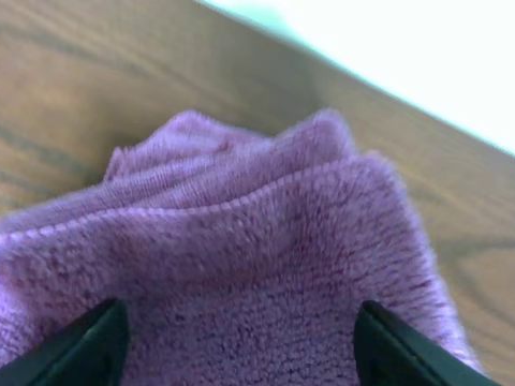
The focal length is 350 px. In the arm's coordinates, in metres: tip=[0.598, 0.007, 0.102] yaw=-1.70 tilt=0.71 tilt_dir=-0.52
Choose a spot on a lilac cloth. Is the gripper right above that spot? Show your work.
Lilac cloth: pixel (243, 231)
Where the gripper would land: (205, 302)
Offset right in the picture ≈ 0.010 m
Offset up in the picture ≈ 0.025 m
Picture right, in the arm's axes = (cos(yaw), sin(yaw)) = (cos(-1.70), sin(-1.70)) = (-0.129, -0.992)
Picture up, in the arm's axes = (-sin(yaw), cos(yaw)) = (0.992, -0.129)
Move = offset right * picture right + offset up * picture up = 0.010 * (-0.129, -0.992) + 0.025 * (0.992, -0.129) = (0.024, -0.013) m
Goal = tip + move = (0.598, 0.007) + (0.024, -0.013) = (0.622, -0.006) m
Length of the move = sqrt(0.024^2 + (-0.013)^2) = 0.027 m
Lined up (within 0.02 m)? 0.027 >= 0.02, so no
